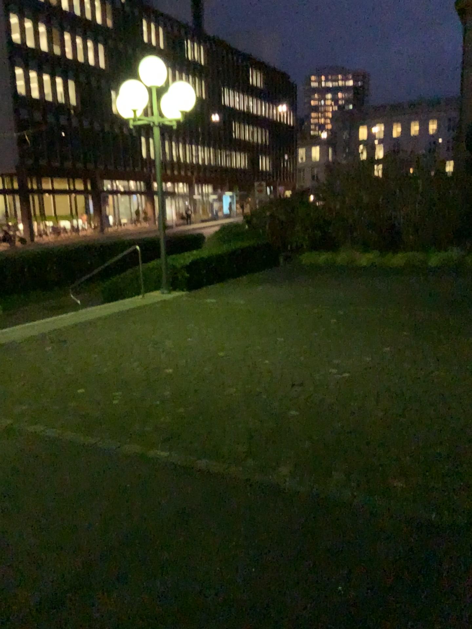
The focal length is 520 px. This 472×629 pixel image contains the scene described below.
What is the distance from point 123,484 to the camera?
3.01 metres

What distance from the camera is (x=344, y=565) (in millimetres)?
2266

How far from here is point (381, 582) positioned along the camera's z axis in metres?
2.16

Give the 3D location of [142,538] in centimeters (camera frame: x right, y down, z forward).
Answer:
(-45, 111, 253)

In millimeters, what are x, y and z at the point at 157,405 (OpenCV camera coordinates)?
(-613, 773, 4141)

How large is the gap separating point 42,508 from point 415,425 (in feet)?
7.91

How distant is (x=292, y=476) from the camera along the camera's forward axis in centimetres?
302

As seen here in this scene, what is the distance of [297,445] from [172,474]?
838 millimetres

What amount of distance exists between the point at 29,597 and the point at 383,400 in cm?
277

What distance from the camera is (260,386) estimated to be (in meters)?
4.48

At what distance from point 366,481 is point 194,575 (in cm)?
114

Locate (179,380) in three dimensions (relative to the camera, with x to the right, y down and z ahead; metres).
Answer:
(-0.49, 0.65, 4.67)

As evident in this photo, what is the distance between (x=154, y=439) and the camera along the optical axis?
356 centimetres

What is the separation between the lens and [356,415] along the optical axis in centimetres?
380

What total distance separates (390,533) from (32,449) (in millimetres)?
2325

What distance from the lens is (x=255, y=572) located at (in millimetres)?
2260

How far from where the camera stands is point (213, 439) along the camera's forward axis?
3.51 metres
